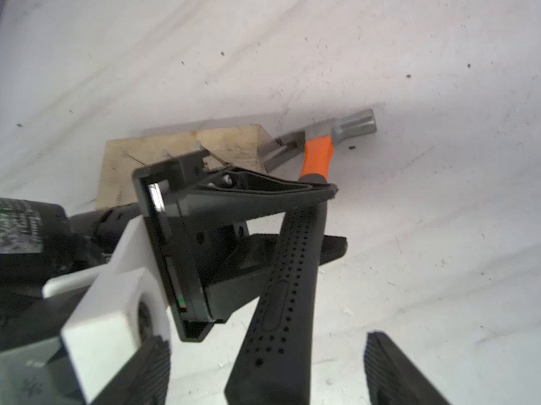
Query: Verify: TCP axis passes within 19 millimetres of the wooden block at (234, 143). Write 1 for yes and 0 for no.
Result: 0
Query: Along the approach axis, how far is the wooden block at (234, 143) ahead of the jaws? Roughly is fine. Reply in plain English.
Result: For the fingertips to be even with the wooden block at (234, 143), the arm must advance 22 centimetres.
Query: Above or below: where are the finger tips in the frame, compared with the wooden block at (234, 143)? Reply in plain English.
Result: The finger tips appear below the wooden block at (234, 143) in the frame.
